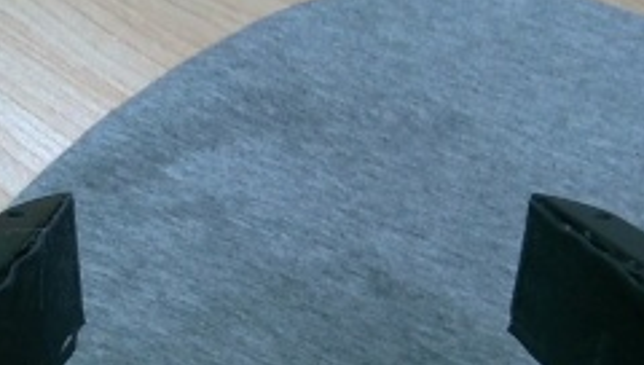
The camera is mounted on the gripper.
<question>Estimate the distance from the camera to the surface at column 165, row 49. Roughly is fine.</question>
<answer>around 154mm</answer>
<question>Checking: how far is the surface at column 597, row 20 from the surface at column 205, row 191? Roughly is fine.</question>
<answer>around 118mm</answer>
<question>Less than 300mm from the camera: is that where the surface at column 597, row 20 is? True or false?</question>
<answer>true</answer>
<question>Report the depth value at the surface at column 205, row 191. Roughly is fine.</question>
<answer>around 134mm</answer>
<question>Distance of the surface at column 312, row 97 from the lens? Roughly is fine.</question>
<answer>around 146mm</answer>
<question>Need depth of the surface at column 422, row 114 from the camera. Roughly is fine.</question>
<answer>around 151mm</answer>
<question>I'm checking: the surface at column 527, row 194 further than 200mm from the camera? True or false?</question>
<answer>false</answer>
